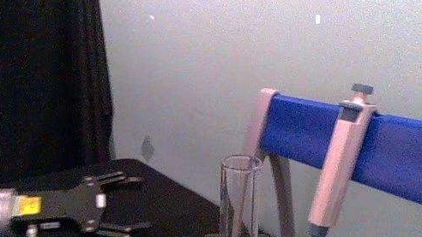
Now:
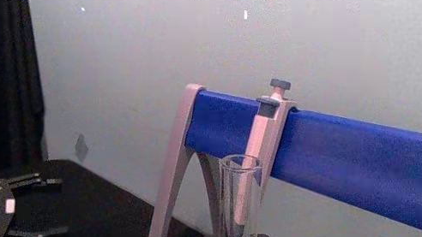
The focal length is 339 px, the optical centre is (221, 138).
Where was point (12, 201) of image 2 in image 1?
[102, 196]
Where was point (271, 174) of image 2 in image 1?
[352, 179]
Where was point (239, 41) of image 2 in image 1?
[310, 46]
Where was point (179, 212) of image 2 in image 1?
hidden
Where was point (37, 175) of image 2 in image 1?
[120, 173]
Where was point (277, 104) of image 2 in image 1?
[360, 109]
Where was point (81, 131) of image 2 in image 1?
[147, 132]
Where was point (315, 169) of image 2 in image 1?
[399, 174]
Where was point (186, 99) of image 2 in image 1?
[260, 103]
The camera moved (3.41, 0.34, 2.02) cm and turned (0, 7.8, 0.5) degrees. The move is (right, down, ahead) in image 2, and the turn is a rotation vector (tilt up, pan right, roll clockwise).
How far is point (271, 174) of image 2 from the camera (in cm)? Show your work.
Same point in image 1: (352, 179)
Lens distortion: small
Corrected for the turn = (352, 179) rotated by (0, -7.8, -0.5) degrees = (302, 176)
Parallax in x = 302 - 271 = 31 px
Pixels from centre = 302 - 221 = 81 px
Depth = (focal length · move right - pixels from centre · move ahead) / parallax = (339 · 3.41 - 81 · 2.02) / 31 = (1155.99 - 163.62) / 31 = 992.37 / 31 = 32.0 cm
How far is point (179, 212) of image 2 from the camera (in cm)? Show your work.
Same point in image 1: hidden, so can't triangulate
Depth by eye ≈ 62.4 cm
